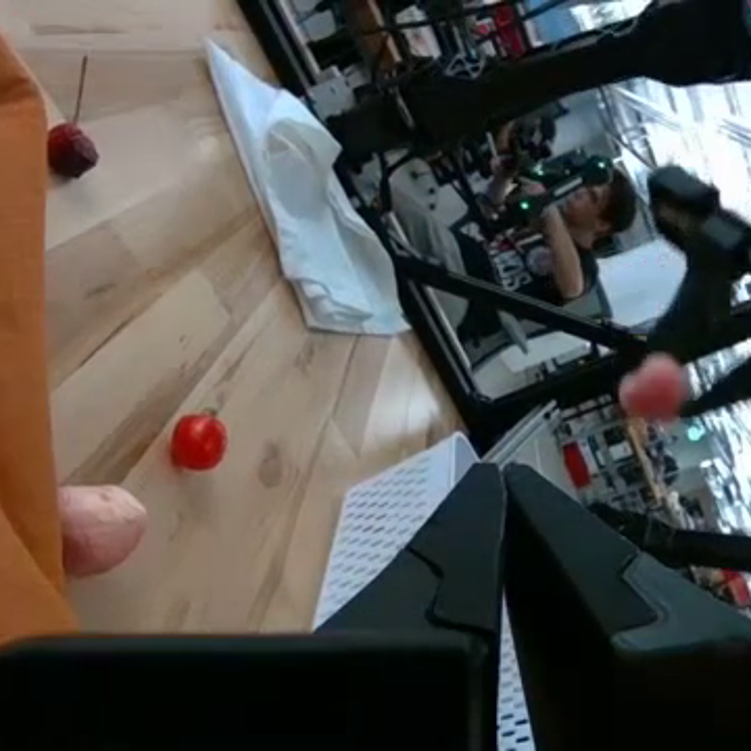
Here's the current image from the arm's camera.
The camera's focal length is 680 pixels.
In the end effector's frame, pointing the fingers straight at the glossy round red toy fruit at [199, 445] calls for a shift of 123 millimetres to the left and 74 millimetres down.
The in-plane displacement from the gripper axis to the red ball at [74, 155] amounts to 180 millimetres to the left and 48 millimetres up.
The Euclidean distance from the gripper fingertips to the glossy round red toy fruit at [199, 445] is 228 millimetres.
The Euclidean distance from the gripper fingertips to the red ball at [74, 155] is 288 millimetres.
